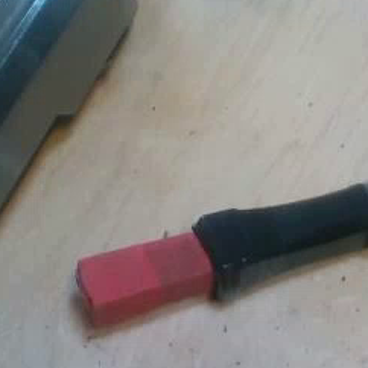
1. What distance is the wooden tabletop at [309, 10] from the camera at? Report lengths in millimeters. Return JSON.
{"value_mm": 451}
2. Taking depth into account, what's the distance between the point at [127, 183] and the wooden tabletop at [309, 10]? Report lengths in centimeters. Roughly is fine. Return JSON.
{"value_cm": 14}
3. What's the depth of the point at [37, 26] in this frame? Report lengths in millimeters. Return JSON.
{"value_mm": 361}
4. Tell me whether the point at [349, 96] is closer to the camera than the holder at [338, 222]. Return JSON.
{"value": false}
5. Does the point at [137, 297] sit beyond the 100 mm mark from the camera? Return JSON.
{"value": true}
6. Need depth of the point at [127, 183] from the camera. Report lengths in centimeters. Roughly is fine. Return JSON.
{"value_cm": 39}
